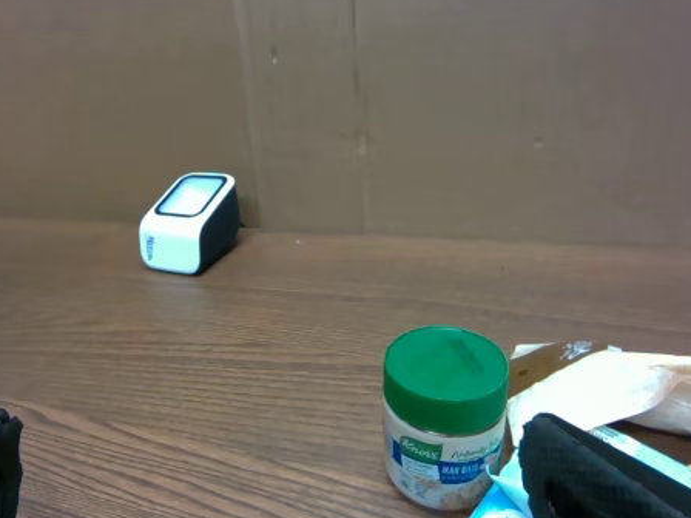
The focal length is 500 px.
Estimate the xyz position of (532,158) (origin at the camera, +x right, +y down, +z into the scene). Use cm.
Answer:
(20.0, -11.0, 56.8)

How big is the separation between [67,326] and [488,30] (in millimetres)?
526

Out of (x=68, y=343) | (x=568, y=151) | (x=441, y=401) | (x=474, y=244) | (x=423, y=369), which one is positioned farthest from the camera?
(x=474, y=244)

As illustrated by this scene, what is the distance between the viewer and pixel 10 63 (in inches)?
27.90

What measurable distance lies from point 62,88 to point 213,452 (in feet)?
2.065

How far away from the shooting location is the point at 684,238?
56.7 cm

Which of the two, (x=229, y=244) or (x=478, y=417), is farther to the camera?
(x=229, y=244)

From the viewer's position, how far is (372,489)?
0.303 metres

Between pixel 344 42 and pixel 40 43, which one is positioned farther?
pixel 40 43

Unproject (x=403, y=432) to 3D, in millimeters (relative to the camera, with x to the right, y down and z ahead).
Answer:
(30, 93, 275)

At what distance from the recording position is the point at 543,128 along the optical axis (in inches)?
21.76

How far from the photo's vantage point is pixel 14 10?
66.2cm

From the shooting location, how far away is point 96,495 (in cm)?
29.9

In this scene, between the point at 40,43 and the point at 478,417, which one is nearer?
the point at 478,417

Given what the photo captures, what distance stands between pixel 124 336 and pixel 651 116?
557 mm

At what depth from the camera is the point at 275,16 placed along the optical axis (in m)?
0.565

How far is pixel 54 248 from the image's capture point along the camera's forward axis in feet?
2.199

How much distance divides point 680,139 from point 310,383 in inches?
17.09

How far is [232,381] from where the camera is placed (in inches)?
15.63

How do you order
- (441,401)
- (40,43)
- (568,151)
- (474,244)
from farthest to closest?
(40,43)
(474,244)
(568,151)
(441,401)

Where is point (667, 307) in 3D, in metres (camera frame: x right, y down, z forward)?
(0.276, 0.042, 0.470)

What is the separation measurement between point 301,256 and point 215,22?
0.303m

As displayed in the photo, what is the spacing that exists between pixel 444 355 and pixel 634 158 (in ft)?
1.268
